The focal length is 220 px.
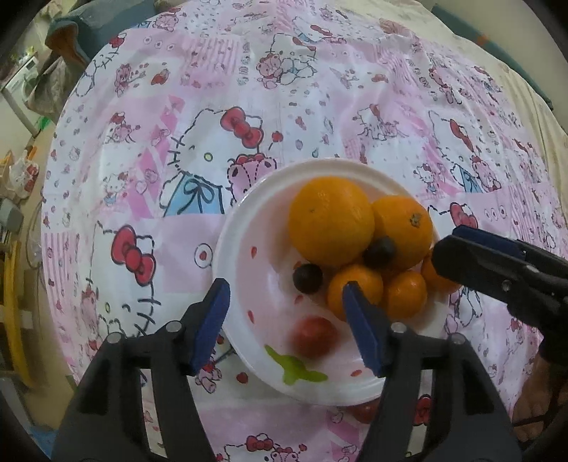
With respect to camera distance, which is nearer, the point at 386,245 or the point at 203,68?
the point at 386,245

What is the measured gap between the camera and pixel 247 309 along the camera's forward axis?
0.466 feet

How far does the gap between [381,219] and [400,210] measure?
17mm

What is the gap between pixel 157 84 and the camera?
0.673 feet

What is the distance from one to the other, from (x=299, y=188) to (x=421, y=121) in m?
0.225

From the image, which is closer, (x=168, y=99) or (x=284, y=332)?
(x=284, y=332)

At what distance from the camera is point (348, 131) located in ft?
0.713

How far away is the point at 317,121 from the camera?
0.686 ft

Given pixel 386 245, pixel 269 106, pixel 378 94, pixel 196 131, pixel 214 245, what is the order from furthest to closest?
pixel 378 94 > pixel 269 106 > pixel 196 131 > pixel 214 245 > pixel 386 245

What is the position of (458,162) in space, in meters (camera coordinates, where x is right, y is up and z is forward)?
(0.231, 0.087, 0.216)

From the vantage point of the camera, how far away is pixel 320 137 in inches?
8.10

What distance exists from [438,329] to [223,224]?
7.93 inches

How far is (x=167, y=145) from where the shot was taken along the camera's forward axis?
0.604 feet

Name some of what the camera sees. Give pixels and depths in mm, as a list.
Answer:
- red tomato (312, 336): 142 mm
- white plate (245, 270): 154 mm
- tablecloth (178, 124): 197 mm

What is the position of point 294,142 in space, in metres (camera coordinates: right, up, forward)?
(0.008, 0.082, 0.199)

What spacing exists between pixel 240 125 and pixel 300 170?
8.6 centimetres

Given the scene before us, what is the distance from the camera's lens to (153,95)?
0.659 feet

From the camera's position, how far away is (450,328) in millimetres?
147
